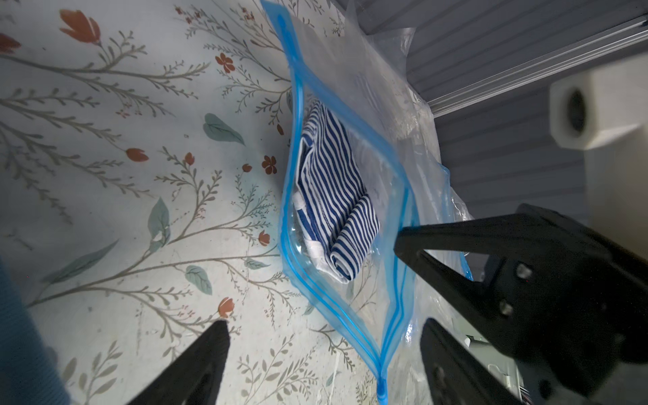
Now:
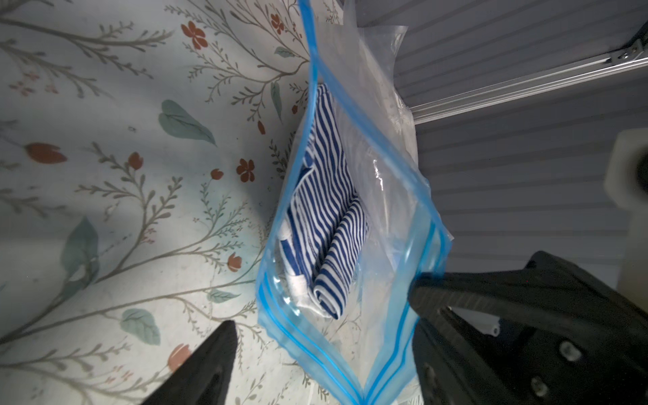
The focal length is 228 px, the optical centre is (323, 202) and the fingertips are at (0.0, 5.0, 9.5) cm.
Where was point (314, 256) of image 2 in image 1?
[330, 229]
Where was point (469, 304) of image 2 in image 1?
[441, 244]
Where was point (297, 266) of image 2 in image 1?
[313, 233]
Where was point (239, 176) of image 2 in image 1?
[264, 169]
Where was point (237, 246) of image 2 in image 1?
[266, 226]
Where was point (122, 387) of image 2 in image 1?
[188, 321]
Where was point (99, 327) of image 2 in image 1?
[172, 275]
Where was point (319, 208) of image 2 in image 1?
[333, 190]
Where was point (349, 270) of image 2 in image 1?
[364, 244]
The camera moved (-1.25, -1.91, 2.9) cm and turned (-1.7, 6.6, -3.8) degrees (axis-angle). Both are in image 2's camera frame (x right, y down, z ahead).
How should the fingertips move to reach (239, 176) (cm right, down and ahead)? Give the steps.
Match in image 1: (264, 169)
Lens distortion: small
Corrected for the turn = (264, 169) rotated by (1.7, -6.6, 3.8) degrees = (237, 156)
Parallax in y = 156 - 176 = -20 px
Pixels from centre = 156 - 202 = -46 px
Depth = (focal length * move down - pixels from centre * move ahead) / parallax = (228 * (-1.91) - (-46) * 2.9) / (-20) = (-435.48 - (-133.4)) / (-20) = -302.08 / (-20) = 15.1 cm
Right of the camera = (x - centre x) * depth / focal length = (239 - 323) * 15.1 / 228 = -5.6 cm
Down from the camera = (y - centre y) * depth / focal length = (176 - 202) * 15.1 / 228 = -1.7 cm
From the fingertips = (right, down, depth) - fingertips = (-5.6, -1.7, 15.1) - (0.0, 5.0, 9.5) = (-5.6, -6.7, 5.6) cm
Is that point where the fingertips would close? no
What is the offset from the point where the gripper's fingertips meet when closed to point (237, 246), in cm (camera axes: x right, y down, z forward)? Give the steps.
Match in image 1: (266, 226)
Lens distortion: small
Corrected for the turn = (266, 226) rotated by (1.7, -6.6, 3.8) degrees = (236, 215)
Parallax in y = 215 - 246 = -31 px
Pixels from centre = 215 - 202 = 13 px
Depth = (focal length * move down - pixels from centre * move ahead) / parallax = (228 * (-1.91) - 13 * 2.9) / (-31) = (-435.48 - 37.7) / (-31) = -473.18 / (-31) = 15.3 cm
Right of the camera ~ -5.8 cm
Down from the camera ~ 2.8 cm
From the fingertips = (right, down, depth) - fingertips = (-5.8, 2.8, 15.3) - (0.0, 5.0, 9.5) = (-5.8, -2.2, 5.8) cm
Is that point where the fingertips would close? no
